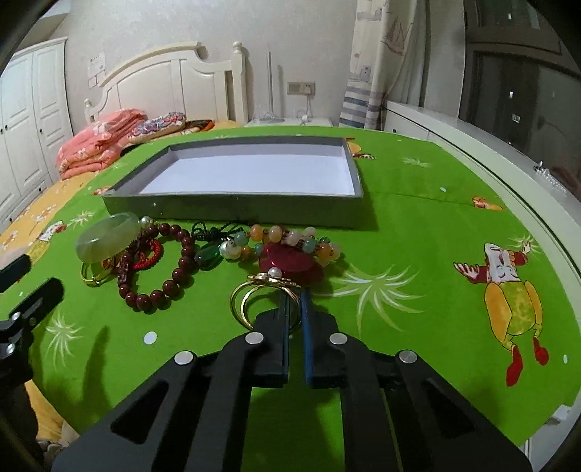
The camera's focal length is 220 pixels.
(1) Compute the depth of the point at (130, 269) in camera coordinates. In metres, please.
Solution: It's about 0.148 m away.
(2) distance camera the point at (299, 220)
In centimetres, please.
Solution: It's about 18.8 cm away.
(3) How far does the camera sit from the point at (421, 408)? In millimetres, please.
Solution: Depth: 42 mm.
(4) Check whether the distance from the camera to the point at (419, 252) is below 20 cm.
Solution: yes
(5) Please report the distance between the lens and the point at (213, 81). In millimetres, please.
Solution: The depth is 1101 mm.
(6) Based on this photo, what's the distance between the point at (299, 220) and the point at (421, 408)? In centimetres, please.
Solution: roughly 16.2 cm
